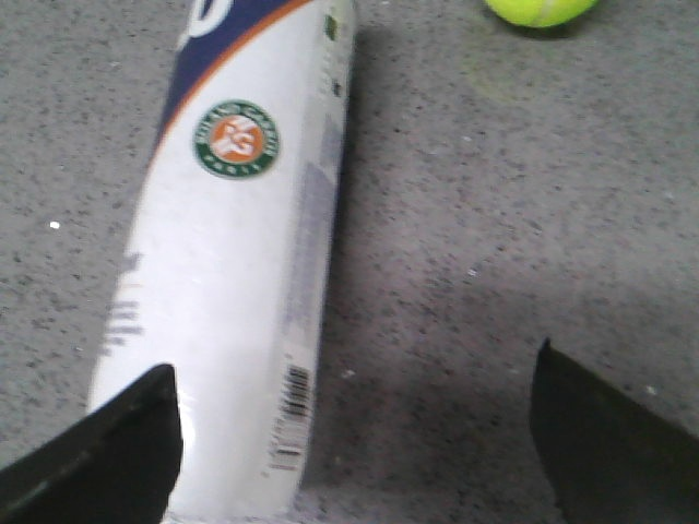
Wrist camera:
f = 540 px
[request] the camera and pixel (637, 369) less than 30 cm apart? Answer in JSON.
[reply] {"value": true}
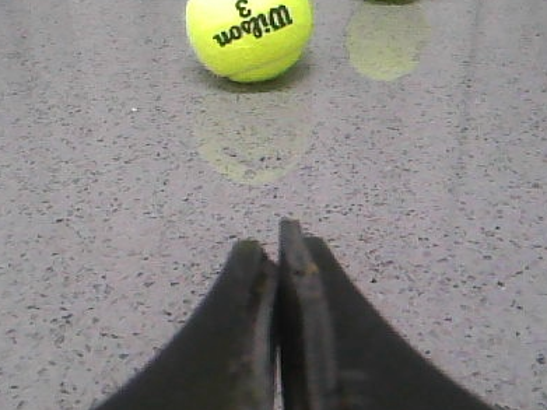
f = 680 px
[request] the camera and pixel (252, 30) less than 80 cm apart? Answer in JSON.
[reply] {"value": true}
